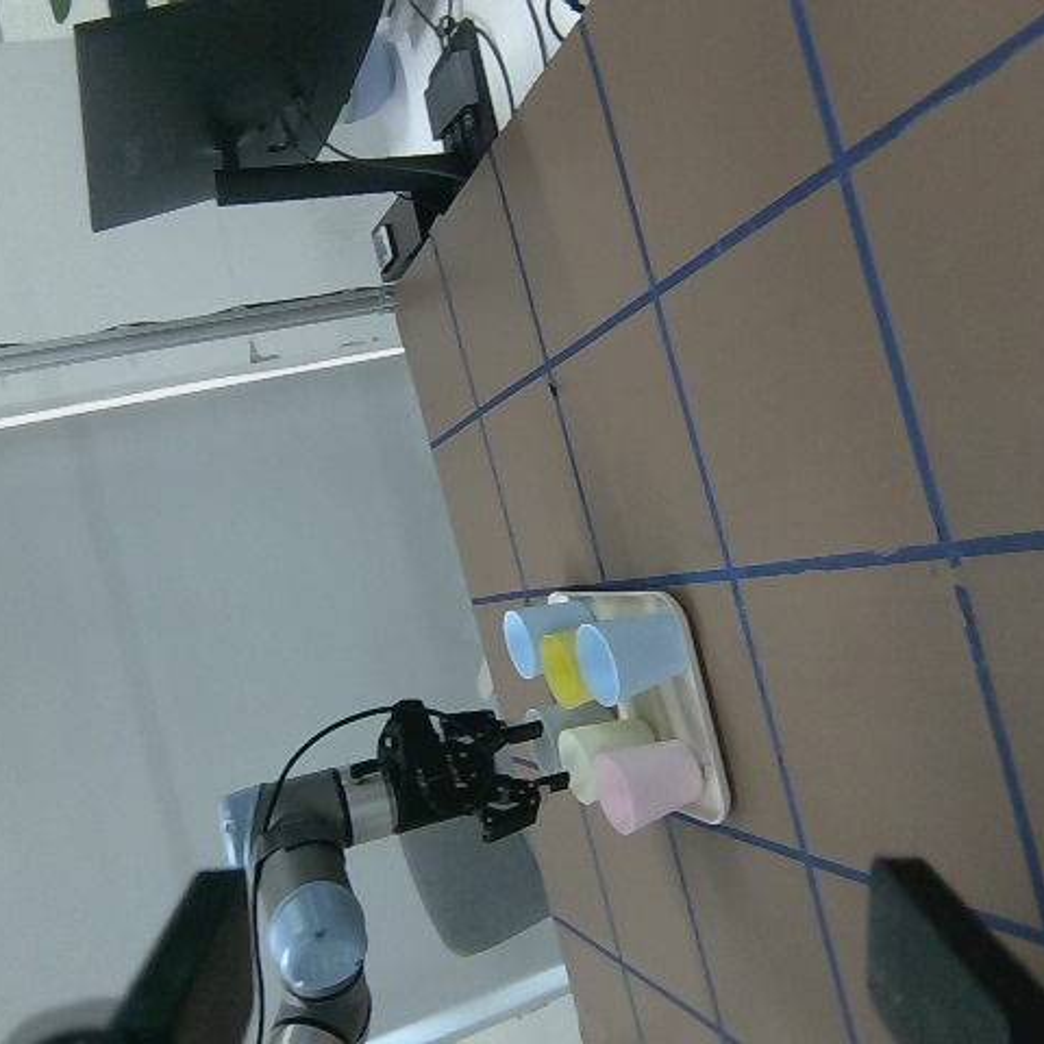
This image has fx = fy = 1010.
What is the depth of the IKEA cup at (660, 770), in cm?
95.1
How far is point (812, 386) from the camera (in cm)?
67.9
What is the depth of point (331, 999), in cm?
85.5
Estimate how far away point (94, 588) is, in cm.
250.3
